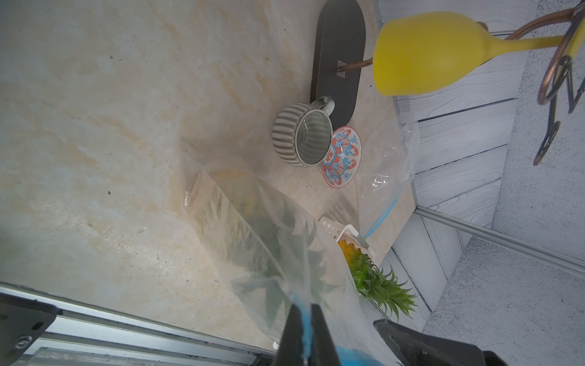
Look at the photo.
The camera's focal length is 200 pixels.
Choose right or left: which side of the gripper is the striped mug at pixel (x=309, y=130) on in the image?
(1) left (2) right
(2)
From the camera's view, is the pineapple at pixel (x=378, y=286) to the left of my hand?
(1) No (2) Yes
(1)
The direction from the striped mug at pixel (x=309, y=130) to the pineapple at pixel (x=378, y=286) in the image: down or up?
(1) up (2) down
(2)
